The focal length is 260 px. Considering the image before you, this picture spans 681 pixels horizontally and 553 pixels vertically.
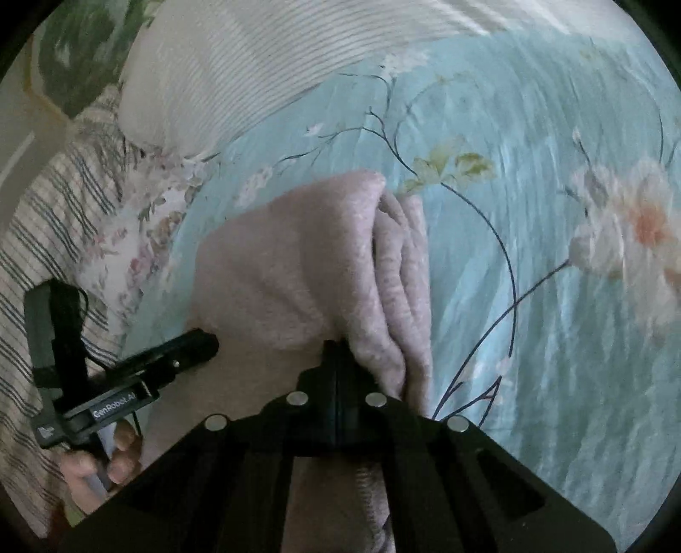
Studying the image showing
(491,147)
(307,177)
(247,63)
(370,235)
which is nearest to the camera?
(370,235)

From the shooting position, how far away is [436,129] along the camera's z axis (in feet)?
0.559

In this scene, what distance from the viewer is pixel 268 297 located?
0.145 metres

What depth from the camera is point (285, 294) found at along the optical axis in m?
0.139

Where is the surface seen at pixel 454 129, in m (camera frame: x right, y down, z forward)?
(0.088, -0.114, 0.161)

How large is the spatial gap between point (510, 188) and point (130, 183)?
0.788 metres

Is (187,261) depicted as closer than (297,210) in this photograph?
No

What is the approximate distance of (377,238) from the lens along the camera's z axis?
0.393 feet

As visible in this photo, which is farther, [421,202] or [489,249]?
[421,202]

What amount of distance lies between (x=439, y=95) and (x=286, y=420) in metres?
0.258

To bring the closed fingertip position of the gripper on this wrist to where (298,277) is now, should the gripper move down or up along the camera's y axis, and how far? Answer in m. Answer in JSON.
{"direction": "up", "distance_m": 0.038}

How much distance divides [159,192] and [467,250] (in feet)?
1.983

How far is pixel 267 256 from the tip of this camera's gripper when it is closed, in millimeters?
71

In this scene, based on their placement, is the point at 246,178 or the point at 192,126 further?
the point at 192,126

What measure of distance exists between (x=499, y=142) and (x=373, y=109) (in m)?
0.134

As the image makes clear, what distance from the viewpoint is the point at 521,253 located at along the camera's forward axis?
11.4 cm

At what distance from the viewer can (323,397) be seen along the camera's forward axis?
0.271ft

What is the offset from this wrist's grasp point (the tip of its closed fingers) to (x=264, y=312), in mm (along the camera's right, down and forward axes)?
(-44, -18, 16)

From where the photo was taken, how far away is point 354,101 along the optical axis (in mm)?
239

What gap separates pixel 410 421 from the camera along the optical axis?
0.068 meters

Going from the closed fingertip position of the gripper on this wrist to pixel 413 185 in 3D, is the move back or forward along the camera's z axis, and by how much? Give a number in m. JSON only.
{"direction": "forward", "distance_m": 0.038}

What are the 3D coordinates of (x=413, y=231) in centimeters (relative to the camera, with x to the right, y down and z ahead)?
(4.1, -2.6, 13.8)

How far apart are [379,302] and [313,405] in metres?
0.050

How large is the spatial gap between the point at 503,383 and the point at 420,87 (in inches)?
9.99

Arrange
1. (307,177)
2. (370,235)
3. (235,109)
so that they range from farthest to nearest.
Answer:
1. (235,109)
2. (307,177)
3. (370,235)

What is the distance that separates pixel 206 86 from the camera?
12.40 inches

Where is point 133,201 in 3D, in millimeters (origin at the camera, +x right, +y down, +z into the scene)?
(-487, -186, 455)
